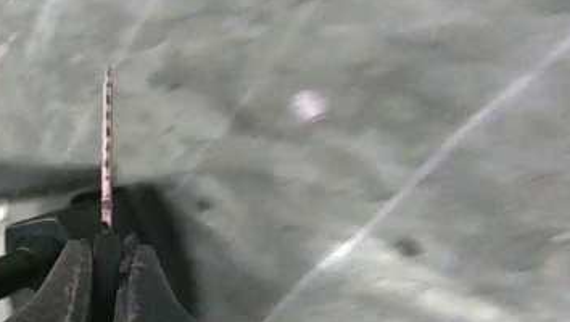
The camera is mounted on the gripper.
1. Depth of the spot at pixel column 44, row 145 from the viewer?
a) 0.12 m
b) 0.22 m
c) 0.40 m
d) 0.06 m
b
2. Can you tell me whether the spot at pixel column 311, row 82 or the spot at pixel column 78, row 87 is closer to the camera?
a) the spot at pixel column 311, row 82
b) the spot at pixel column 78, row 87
a
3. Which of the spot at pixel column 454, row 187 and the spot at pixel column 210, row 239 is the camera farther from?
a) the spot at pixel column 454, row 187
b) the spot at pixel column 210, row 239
b
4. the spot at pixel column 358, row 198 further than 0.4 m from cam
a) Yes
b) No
b
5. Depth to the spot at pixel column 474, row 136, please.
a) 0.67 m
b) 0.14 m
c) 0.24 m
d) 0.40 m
b
